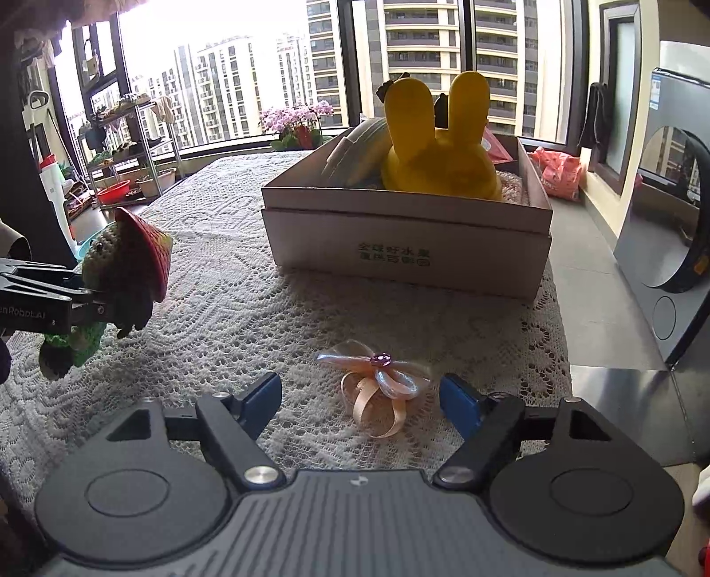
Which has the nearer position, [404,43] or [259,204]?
[259,204]

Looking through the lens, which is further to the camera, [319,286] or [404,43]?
[404,43]

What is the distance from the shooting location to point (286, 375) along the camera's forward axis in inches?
7.12

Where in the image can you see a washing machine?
[674, 213]

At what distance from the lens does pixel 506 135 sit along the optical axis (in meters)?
0.299

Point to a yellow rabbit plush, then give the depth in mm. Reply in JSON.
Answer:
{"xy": [437, 155], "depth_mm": 202}

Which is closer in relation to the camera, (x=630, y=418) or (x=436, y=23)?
(x=630, y=418)

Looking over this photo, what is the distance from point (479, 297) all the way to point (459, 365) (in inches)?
2.35

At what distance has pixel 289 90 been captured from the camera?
5.956 ft

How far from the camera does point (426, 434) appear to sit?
14.7 cm

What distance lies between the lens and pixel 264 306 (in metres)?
0.227

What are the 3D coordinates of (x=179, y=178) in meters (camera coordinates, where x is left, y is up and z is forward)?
(1.425, 0.958, 2.235)

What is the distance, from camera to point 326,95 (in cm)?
179.8

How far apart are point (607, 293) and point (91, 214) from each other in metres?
3.744

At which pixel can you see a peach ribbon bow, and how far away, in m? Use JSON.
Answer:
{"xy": [377, 377], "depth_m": 0.156}

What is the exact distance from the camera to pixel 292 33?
1540 millimetres

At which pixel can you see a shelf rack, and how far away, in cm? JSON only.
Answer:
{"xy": [129, 147], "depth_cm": 184.7}

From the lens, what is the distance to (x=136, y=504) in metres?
0.042

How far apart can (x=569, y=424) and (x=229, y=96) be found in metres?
2.546

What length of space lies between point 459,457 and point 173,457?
6.4cm

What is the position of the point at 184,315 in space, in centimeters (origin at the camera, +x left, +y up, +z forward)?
(13.3, -1.3, 22.8)
